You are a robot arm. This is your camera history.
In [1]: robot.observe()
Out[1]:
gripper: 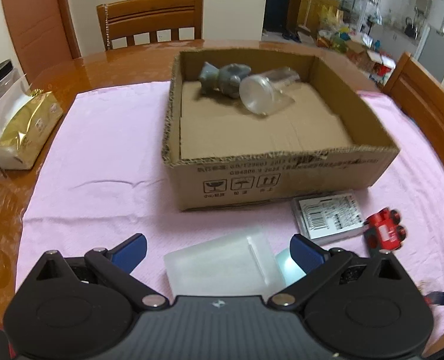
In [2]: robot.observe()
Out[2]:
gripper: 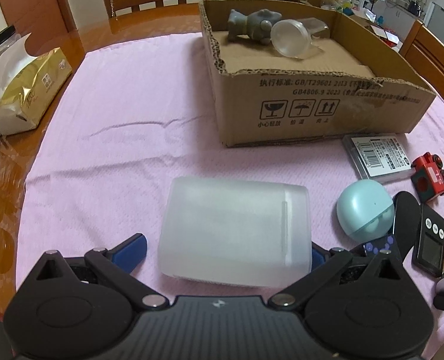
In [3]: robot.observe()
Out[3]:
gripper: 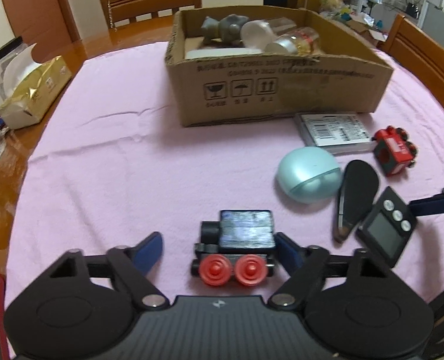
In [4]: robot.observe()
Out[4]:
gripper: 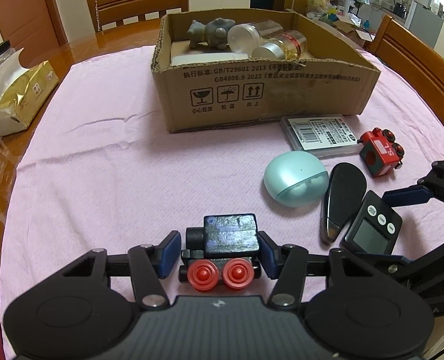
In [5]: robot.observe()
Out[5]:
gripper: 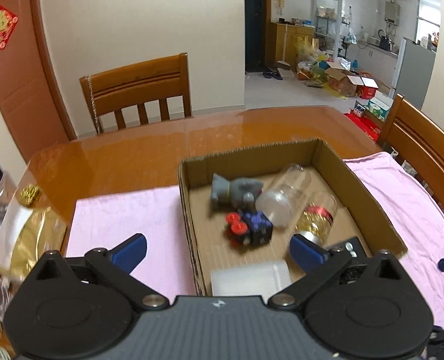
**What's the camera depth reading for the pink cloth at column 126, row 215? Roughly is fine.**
About 33 cm.

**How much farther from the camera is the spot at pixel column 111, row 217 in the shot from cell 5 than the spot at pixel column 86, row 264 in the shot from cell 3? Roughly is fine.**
25 cm.

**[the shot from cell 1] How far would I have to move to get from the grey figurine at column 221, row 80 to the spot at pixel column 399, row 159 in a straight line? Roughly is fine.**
About 32 cm.

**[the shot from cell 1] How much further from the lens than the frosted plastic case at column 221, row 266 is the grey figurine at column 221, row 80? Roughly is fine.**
About 14 cm.

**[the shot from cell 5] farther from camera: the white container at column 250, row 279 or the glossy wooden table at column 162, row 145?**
The glossy wooden table.

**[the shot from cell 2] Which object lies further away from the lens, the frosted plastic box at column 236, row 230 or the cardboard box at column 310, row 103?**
The cardboard box.

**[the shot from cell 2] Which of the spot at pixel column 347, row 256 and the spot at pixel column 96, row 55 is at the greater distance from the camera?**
The spot at pixel column 96, row 55.

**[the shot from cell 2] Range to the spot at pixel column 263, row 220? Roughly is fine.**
About 12 cm.

